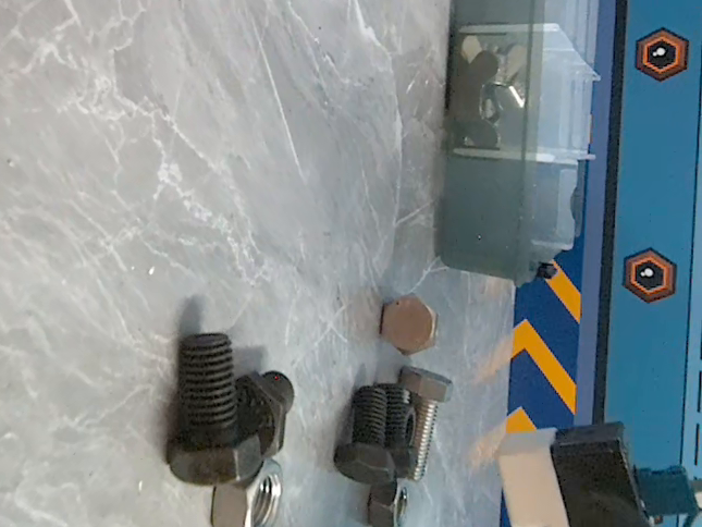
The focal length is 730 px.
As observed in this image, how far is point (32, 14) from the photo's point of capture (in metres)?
0.133

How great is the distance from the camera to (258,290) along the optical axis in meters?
0.243

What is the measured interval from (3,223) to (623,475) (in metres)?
0.242

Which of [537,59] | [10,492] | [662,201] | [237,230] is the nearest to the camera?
[10,492]

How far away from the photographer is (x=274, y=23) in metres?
0.228

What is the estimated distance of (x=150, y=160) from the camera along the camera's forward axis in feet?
0.582

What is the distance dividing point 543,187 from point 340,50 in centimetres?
20.4

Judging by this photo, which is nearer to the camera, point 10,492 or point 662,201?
point 10,492

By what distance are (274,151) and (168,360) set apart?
0.249 ft

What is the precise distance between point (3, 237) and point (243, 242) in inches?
3.85

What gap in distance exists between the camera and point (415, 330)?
14.21 inches

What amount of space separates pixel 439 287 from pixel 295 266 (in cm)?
20.9

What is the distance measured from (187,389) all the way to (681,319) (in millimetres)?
659

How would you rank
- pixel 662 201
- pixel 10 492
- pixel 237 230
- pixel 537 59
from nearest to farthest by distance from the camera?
pixel 10 492 → pixel 237 230 → pixel 537 59 → pixel 662 201

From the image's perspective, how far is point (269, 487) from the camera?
0.245 meters

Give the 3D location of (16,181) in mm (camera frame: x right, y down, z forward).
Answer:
(-67, -15, 137)

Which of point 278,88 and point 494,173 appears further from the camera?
point 494,173

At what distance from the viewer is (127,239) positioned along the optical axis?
0.571 ft

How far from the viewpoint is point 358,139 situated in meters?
0.310

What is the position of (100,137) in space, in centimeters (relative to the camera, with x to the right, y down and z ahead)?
(-5.8, -2.7, 15.9)

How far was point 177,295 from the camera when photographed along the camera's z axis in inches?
7.81

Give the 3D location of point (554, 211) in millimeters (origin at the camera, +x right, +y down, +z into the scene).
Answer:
(121, -34, 484)

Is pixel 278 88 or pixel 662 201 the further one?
pixel 662 201
